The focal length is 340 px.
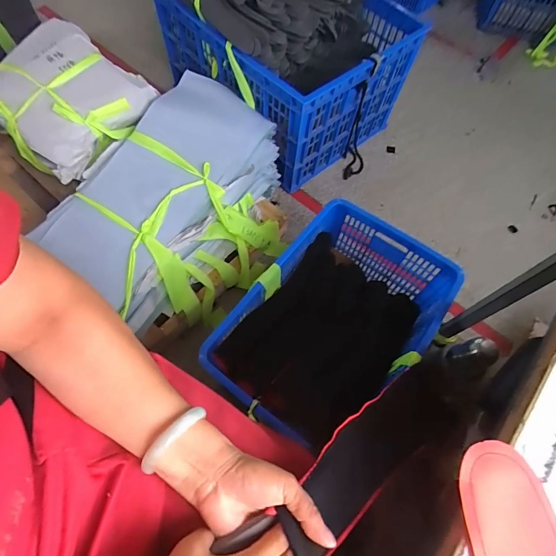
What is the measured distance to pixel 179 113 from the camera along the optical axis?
3.671 feet

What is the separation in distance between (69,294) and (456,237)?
1340 mm

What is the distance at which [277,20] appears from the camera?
0.926 metres

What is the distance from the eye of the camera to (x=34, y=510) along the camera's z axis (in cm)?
25.1

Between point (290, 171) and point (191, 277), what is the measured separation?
0.537 metres

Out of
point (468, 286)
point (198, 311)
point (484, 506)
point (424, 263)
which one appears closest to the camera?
point (484, 506)

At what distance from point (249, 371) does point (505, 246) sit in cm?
109.0

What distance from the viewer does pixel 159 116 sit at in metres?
1.114

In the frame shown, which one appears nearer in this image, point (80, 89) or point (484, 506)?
point (484, 506)

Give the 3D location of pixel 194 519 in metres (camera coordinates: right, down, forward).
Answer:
(-0.077, 0.224, 0.316)

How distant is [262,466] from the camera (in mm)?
313

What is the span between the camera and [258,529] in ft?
0.990

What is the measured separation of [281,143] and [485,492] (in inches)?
43.12

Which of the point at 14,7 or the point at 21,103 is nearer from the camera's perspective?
the point at 21,103

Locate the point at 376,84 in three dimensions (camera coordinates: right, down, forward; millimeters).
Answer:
(351, -685, 1210)

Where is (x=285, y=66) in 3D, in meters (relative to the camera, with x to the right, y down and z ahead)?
(0.028, -0.764, 1.233)

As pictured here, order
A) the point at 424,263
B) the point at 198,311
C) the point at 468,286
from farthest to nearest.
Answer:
the point at 468,286
the point at 198,311
the point at 424,263

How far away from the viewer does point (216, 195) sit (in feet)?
3.250

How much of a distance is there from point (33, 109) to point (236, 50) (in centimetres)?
61.0

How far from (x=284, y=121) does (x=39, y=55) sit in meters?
0.758

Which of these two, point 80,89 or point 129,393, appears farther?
point 80,89

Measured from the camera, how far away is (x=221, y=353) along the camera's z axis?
0.805 metres

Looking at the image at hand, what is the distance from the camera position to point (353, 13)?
1.345 meters
